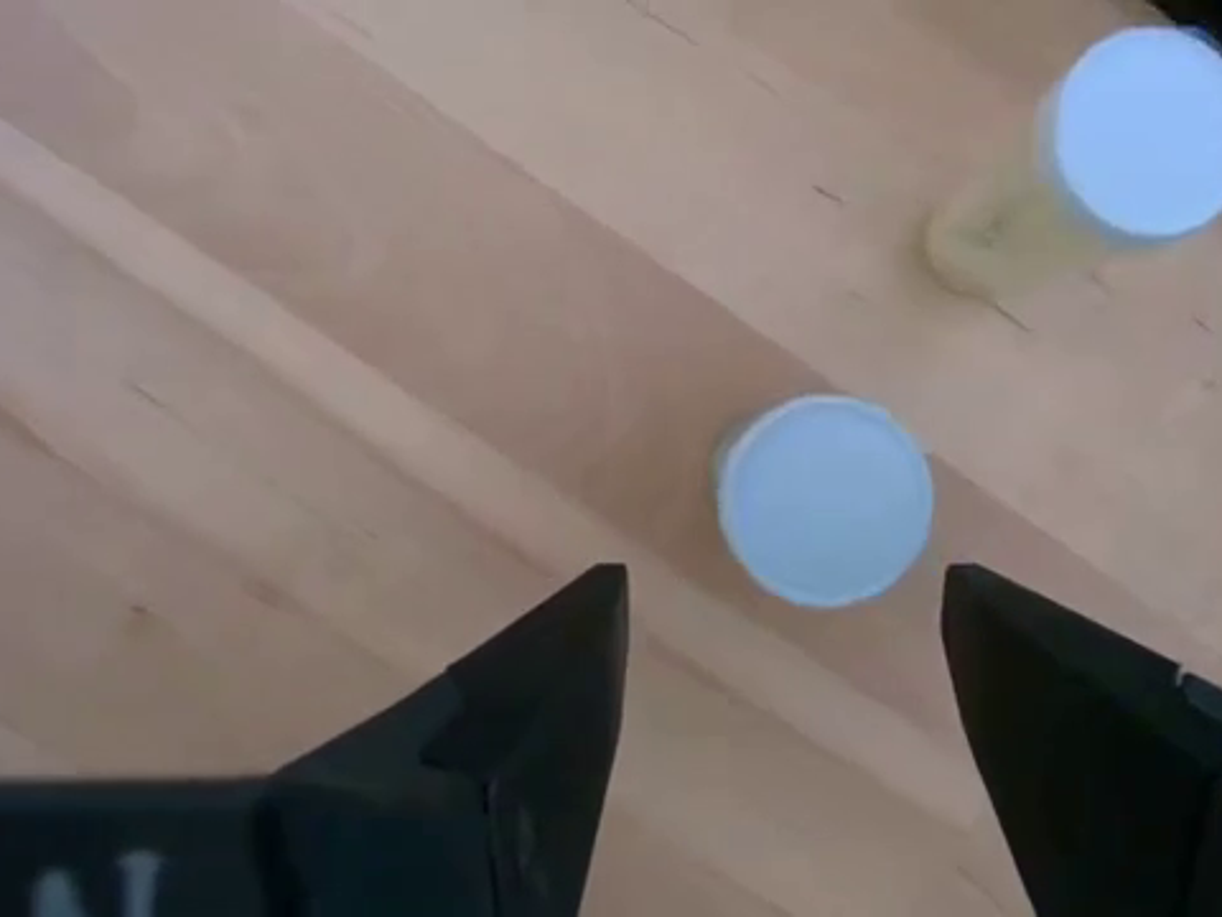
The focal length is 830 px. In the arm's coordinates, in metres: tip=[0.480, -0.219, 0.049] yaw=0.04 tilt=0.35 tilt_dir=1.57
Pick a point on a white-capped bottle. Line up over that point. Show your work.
White-capped bottle: at (823, 500)
Where the gripper would land: (805, 598)
Offset right in the picture ~ 0.002 m
Offset up in the picture ~ 0.014 m
Picture right, in the arm's axes = (cos(yaw), sin(yaw)) = (cos(0.04), sin(0.04)) = (0.999, 0.040)
Picture up, in the arm's axes = (-sin(yaw), cos(yaw)) = (-0.040, 0.999)
Move = offset right * picture right + offset up * picture up = 0.002 * (0.999, 0.040) + 0.014 * (-0.040, 0.999) = (0.001, 0.014) m
New position = tip + move = (0.480, -0.219) + (0.001, 0.014) = (0.481, -0.205) m
Length of the move = sqrt(0.001**2 + 0.014**2) = 0.014 m
Lined up before moving (within 0.02 m)? 0.014 < 0.02, so yes
